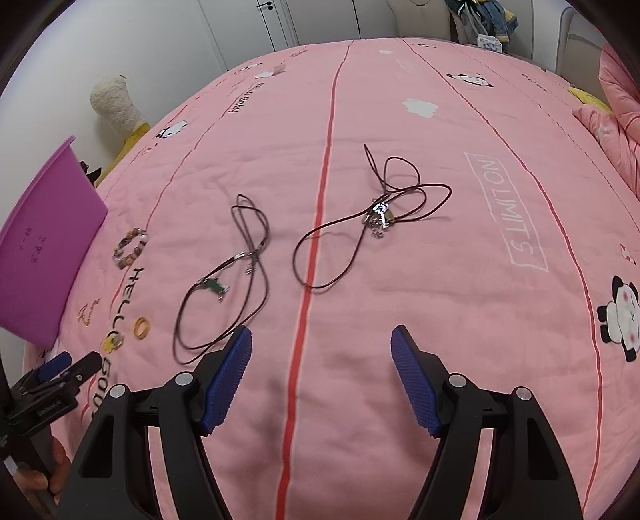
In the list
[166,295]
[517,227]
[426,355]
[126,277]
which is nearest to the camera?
[426,355]

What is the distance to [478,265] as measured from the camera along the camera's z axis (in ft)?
0.51

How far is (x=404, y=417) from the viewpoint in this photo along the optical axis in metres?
0.12

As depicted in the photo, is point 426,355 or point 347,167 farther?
point 347,167

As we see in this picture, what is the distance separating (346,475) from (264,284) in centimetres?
14.6

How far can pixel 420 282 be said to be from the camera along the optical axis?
159 mm

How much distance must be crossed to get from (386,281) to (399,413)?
88 mm

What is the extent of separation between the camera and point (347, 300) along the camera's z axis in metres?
0.17

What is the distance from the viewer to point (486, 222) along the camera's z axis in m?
0.17

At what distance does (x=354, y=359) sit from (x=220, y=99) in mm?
714

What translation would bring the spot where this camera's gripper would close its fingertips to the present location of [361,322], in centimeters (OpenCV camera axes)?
(2.5, -0.5, 2.6)

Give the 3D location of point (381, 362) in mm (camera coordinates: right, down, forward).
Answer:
(36, 54, 139)

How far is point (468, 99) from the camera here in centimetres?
30.4

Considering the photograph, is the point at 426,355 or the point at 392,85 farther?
the point at 392,85

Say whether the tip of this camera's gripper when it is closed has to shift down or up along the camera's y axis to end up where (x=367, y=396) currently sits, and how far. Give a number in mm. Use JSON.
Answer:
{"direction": "down", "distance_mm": 36}

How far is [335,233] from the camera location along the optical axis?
0.20 metres

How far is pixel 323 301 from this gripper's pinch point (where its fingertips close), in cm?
4.3

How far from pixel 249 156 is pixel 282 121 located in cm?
10.0

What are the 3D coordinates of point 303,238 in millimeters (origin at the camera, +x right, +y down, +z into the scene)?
(-15, -28, 199)

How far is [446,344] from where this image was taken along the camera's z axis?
0.14m

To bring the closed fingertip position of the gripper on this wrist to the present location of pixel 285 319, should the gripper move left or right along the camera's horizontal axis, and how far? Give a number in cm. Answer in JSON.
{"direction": "left", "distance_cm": 2.6}

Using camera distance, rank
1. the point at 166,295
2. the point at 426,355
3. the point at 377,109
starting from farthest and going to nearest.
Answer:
1. the point at 377,109
2. the point at 166,295
3. the point at 426,355

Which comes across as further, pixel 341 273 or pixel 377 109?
pixel 377 109

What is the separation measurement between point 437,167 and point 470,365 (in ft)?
0.63

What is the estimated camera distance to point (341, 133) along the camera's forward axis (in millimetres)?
280

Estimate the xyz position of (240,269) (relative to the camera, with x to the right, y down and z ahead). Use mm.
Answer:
(-68, -3, 197)

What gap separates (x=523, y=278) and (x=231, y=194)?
0.29 metres
